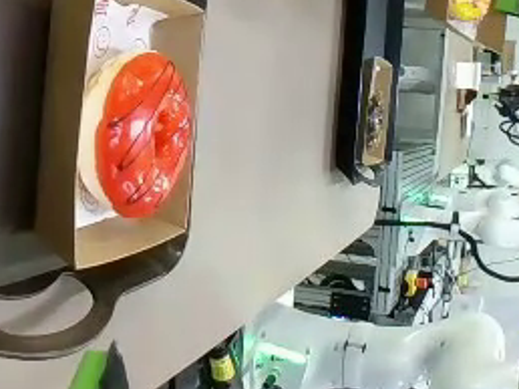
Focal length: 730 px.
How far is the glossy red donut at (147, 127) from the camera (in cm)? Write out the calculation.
True size ≈ 9.5 cm
Opposite edges: (119, 214), (167, 58)
Size in pixels = √((167 - 119)² + (214 - 58)²) = 163 px
Distance from the camera = focal length · true size / size in pixels = 730 · 9.5 / 163 = 42.5 cm
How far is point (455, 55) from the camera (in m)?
2.704
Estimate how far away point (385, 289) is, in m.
2.628
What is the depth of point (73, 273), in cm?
38.6
